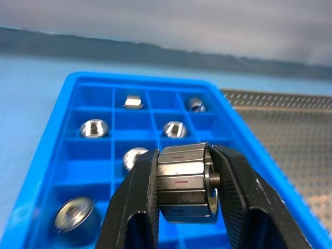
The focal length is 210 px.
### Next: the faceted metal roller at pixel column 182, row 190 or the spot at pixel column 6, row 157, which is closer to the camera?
I'd say the faceted metal roller at pixel column 182, row 190.

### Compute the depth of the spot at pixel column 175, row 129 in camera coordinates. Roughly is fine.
It's roughly 27 cm from the lens.

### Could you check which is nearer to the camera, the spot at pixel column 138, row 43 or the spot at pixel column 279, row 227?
Closer: the spot at pixel column 279, row 227

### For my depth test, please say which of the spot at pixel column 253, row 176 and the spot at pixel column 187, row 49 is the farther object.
The spot at pixel column 187, row 49 is farther.

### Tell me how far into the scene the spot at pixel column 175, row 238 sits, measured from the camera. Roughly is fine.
15 cm from the camera.

